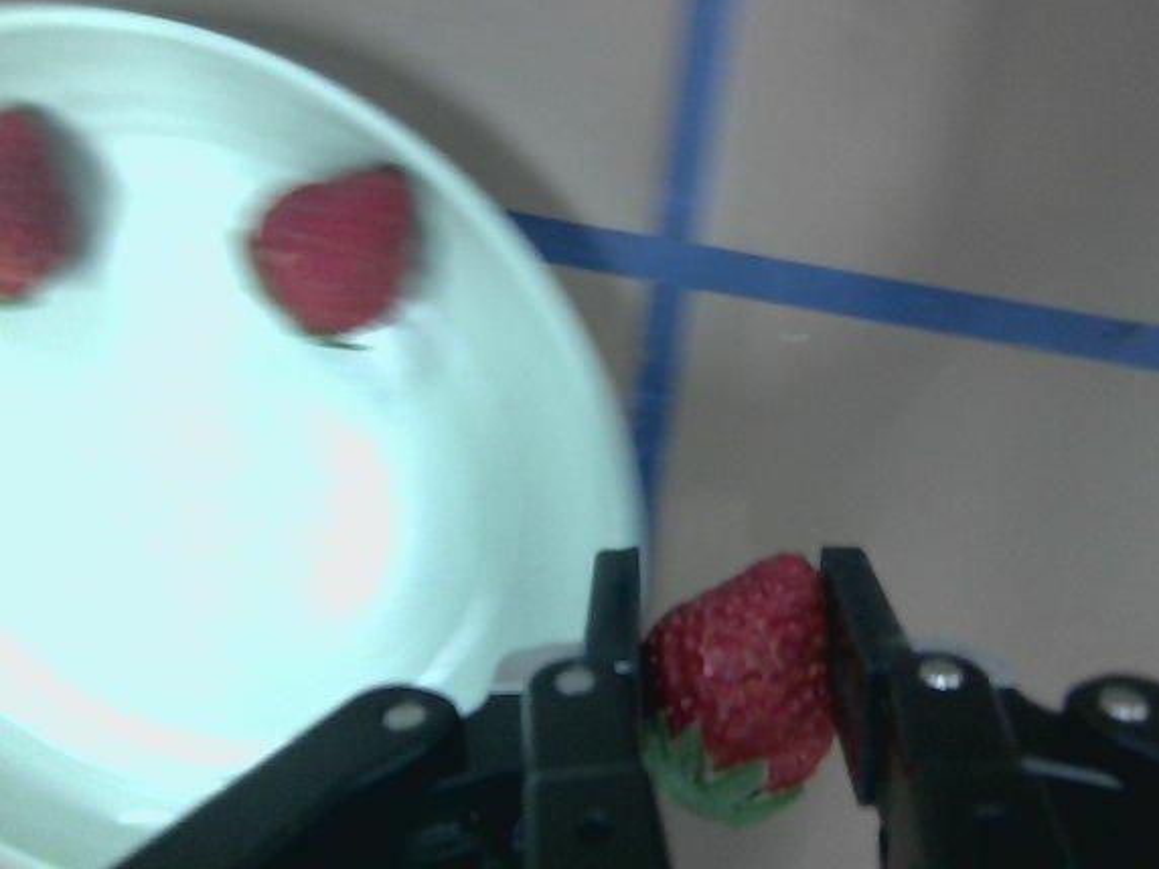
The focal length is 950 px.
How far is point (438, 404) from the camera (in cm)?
19.7
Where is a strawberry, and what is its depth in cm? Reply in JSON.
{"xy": [736, 657], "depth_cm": 13.7}
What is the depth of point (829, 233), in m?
0.198
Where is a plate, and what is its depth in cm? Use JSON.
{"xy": [264, 523], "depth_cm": 20.8}
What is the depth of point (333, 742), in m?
0.101
